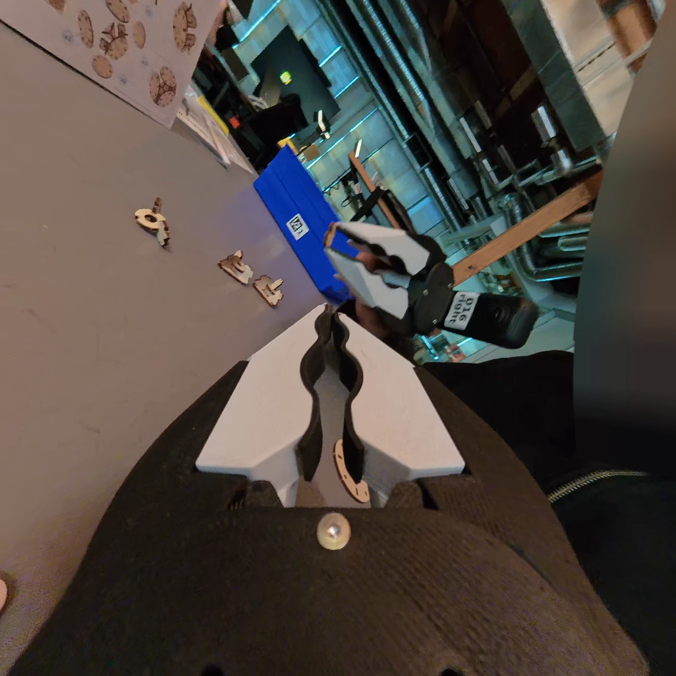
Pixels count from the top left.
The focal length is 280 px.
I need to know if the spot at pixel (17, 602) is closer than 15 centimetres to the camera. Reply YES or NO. YES
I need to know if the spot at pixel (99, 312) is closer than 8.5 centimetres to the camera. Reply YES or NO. NO
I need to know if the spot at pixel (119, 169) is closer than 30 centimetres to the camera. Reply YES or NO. YES
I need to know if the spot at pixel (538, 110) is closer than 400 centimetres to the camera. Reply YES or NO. YES
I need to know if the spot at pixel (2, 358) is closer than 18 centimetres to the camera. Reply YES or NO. YES
